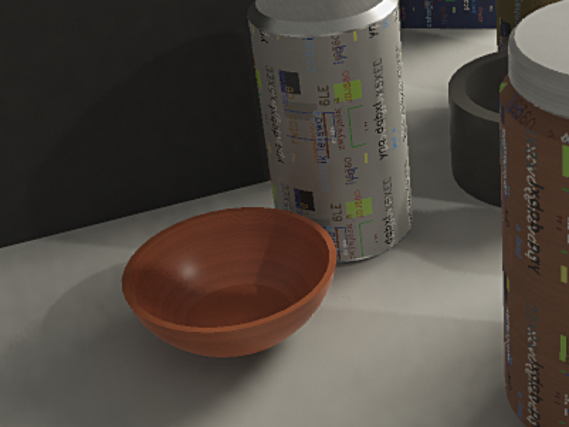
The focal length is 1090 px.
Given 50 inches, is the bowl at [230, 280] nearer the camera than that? Yes
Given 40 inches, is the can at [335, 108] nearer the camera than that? Yes
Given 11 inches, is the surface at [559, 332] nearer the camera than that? No
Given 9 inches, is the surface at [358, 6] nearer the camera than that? No
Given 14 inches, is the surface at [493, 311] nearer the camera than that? No
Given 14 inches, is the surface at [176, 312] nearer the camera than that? No
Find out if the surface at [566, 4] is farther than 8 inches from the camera Yes
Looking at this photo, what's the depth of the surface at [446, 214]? 21 inches
